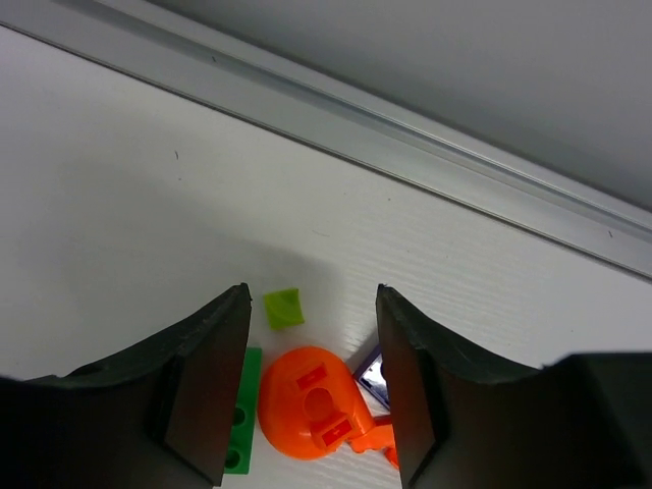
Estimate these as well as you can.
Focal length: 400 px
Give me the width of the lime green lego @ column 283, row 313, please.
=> 1.5 cm
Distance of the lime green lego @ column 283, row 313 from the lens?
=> 18.0 cm
